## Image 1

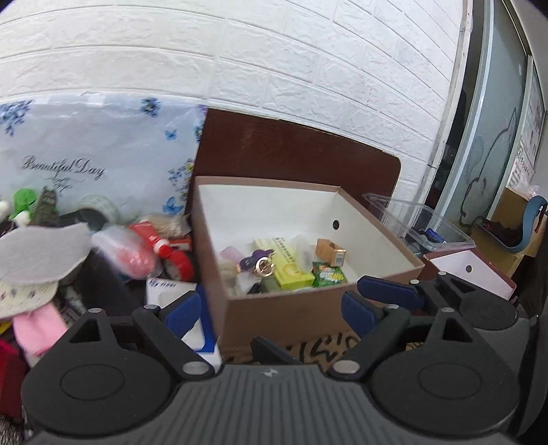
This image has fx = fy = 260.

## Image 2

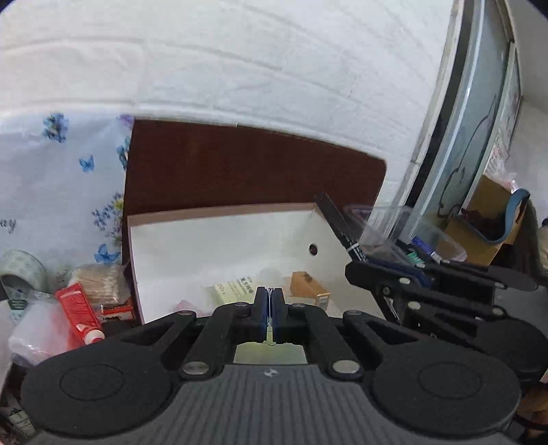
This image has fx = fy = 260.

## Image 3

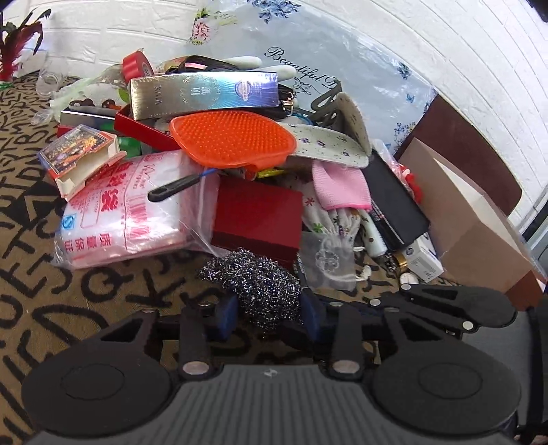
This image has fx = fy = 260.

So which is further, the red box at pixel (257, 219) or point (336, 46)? point (336, 46)
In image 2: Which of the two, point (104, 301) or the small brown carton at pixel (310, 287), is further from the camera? the small brown carton at pixel (310, 287)
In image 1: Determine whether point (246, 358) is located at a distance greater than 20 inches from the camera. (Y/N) N
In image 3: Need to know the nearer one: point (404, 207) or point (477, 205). point (404, 207)
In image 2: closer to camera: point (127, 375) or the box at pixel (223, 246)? point (127, 375)
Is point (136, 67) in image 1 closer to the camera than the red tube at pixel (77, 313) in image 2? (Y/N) N
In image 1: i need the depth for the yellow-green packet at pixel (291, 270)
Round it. approximately 16 inches
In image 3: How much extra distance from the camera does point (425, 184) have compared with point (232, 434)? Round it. approximately 13 inches
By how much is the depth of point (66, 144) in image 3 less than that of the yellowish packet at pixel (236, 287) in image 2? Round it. 8 inches
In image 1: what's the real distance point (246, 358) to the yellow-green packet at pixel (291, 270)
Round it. approximately 7 inches
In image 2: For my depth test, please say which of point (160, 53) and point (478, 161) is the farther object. point (478, 161)
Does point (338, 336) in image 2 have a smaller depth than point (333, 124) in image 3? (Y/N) Y
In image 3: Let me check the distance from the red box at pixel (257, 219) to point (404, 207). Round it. approximately 8 inches
